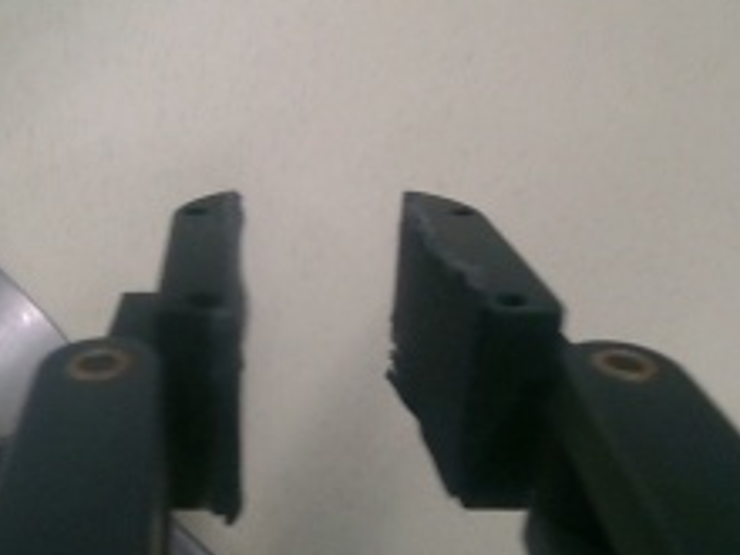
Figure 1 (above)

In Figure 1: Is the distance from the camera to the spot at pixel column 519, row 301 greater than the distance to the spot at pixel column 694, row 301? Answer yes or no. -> no
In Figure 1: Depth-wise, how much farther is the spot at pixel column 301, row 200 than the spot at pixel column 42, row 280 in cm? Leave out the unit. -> 2.0
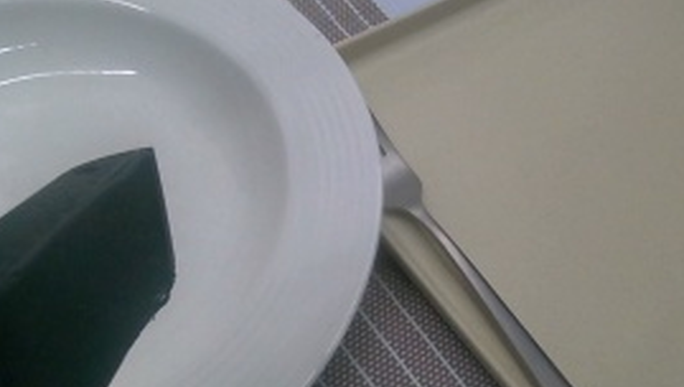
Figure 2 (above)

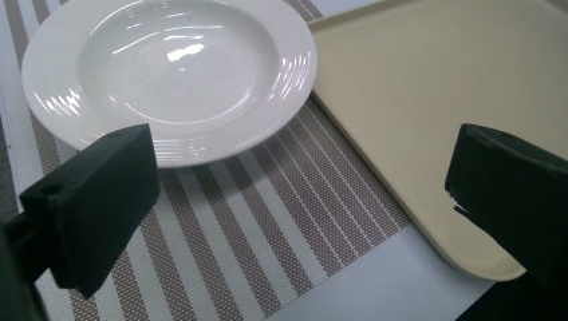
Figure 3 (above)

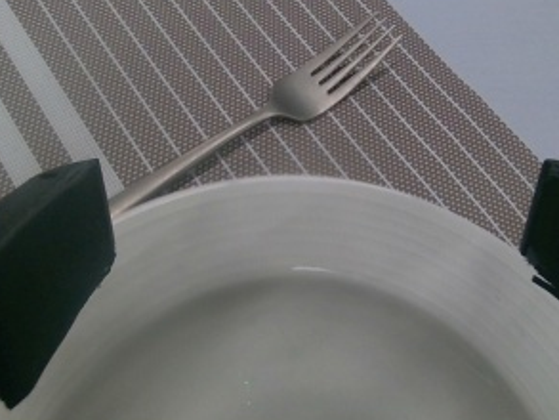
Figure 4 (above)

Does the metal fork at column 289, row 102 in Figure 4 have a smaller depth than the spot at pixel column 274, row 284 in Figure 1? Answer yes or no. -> no
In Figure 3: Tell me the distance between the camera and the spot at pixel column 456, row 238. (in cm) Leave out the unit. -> 20.5
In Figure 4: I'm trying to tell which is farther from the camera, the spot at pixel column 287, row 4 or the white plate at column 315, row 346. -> spot at pixel column 287, row 4
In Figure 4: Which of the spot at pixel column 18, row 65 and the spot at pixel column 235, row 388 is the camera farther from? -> spot at pixel column 18, row 65
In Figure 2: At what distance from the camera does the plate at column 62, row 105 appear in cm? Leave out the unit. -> 22.0
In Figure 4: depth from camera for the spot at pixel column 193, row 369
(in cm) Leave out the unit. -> 13.2
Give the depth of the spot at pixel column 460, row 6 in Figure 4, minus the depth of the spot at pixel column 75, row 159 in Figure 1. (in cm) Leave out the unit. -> 6.4
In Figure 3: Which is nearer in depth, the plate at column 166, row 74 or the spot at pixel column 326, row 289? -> spot at pixel column 326, row 289
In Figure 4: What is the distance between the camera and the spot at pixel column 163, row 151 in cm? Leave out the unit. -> 16.7
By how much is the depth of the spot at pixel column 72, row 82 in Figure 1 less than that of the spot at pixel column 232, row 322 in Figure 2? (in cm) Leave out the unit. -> 2.2
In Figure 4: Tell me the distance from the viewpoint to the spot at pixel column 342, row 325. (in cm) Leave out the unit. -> 13.7
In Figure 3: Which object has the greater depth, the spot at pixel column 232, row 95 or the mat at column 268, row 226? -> spot at pixel column 232, row 95
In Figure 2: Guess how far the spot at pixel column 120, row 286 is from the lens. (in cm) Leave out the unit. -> 7.8
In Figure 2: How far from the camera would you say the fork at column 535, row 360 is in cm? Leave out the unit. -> 18.5
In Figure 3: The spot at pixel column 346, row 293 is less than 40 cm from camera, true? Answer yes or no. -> yes
